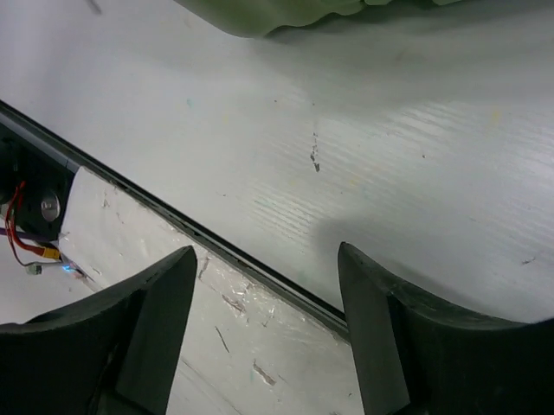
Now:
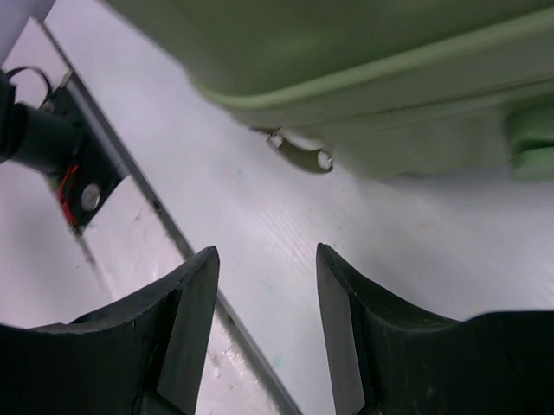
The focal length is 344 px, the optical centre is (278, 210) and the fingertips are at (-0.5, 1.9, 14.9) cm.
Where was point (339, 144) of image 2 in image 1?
out of view
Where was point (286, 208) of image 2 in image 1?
[251, 115]
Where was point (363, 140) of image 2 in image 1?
out of view
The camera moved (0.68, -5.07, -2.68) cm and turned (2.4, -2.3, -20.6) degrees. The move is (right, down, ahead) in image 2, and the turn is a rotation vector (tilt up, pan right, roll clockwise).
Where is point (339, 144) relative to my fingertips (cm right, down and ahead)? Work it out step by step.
Match in image 1: out of view, so can't triangulate
Estimated depth ≈ 13.2 cm
Right of the camera = (x - centre x) · depth / focal length = (339 - 278) · 13.2 / 344 = 2.3 cm
Down from the camera = (y - centre y) · depth / focal length = (144 - 210) · 13.2 / 344 = -2.5 cm
From the fingertips = (right, down, depth) - fingertips = (2.3, -2.5, 13.2) - (-0.5, 1.9, 14.9) = (2.8, -4.4, -1.7) cm
Would the fingertips close on that exact spot? no
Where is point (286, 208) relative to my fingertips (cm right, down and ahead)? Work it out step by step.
Match in image 1: (251, 115)
Lens distortion: small
With the camera's turn undone = (251, 115) rotated by (-2.4, 2.3, 20.6) degrees = (297, 129)
Disparity in y = 129 - 208 = -79 px
Pixels from centre = 129 - 210 = -81 px
Depth = (focal length · move down - pixels from centre · move ahead) / disparity = (344 · (-5.07) - (-81) · (-2.68)) / (-79) = (-1744.08 - 217.08) / (-79) = -1961.16 / (-79) = 24.8 cm
Right of the camera = (x - centre x) · depth / focal length = (286 - 278) · 24.8 / 344 = 0.6 cm
Down from the camera = (y - centre y) · depth / focal length = (208 - 210) · 24.8 / 344 = -0.1 cm
From the fingertips = (right, down, depth) - fingertips = (0.6, -0.1, 24.8) - (-0.5, 1.9, 14.9) = (1.1, -2.0, 9.9) cm
Would the fingertips close on that exact spot? no
